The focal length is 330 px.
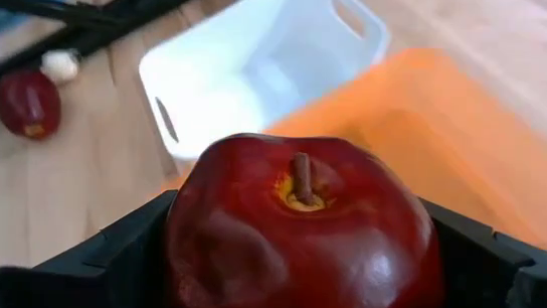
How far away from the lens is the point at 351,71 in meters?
0.33

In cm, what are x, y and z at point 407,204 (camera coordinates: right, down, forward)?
(3.0, 1.1, 7.4)

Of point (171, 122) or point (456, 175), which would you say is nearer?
point (456, 175)

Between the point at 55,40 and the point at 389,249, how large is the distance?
22.21 inches

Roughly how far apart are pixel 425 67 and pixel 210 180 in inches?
9.29

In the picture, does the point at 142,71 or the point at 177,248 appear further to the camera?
the point at 142,71

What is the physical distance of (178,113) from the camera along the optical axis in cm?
34.0

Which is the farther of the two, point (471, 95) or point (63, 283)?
point (471, 95)

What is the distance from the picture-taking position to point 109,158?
0.37 m

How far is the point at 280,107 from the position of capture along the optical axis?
0.34m

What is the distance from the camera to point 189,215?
2.84 inches

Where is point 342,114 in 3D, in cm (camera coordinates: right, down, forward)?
(5.9, -3.4, 28.2)

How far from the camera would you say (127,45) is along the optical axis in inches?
17.93

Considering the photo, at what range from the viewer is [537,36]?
312 mm

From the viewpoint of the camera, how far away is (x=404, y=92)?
283mm

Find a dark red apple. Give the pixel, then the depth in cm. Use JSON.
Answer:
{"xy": [303, 235], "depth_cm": 6.4}

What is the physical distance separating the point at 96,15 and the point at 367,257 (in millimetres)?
497

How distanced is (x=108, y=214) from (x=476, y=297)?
0.34m
